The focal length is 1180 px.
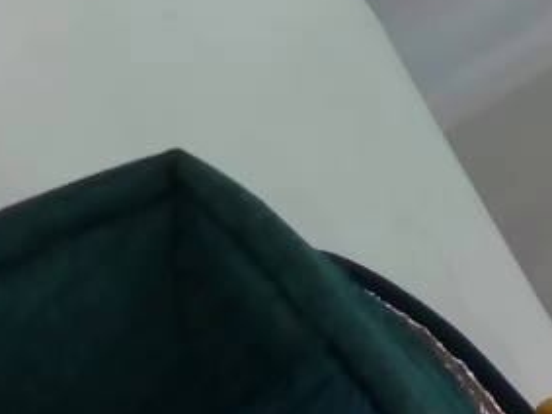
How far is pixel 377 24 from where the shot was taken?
90.3cm

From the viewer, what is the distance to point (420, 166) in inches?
32.50

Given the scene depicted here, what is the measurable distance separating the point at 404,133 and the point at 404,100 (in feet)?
0.15

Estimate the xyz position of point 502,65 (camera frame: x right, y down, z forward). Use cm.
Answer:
(24.9, -15.7, 133.6)

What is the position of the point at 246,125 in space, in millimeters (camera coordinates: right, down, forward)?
(-16, -44, 636)

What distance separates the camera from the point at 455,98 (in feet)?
4.53

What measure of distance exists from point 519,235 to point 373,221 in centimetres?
82.0

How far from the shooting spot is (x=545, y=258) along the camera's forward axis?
1484 mm

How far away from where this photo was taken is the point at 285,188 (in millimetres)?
636

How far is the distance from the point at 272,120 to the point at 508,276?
273mm

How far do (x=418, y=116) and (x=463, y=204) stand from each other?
73 millimetres

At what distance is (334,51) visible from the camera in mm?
803

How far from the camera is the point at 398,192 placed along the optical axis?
771 mm

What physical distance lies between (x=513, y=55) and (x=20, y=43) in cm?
89.9

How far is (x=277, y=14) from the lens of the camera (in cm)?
75.2

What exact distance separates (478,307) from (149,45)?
12.10 inches

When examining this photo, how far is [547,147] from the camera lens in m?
1.47

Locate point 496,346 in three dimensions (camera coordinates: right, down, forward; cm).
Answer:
(13.8, 8.7, 76.8)
